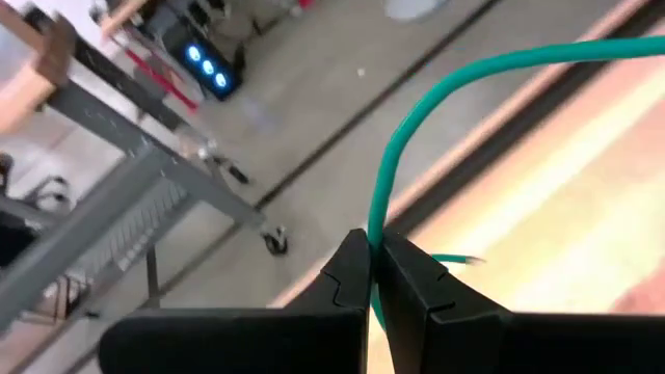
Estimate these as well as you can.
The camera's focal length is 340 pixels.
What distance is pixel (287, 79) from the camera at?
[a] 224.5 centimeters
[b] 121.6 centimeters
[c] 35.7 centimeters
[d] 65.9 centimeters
a
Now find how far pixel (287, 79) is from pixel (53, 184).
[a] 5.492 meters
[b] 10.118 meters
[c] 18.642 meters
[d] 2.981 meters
d
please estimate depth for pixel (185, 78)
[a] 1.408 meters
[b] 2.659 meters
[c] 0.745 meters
b
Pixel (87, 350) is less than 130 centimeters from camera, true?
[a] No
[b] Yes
a
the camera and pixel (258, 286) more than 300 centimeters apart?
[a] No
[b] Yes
a
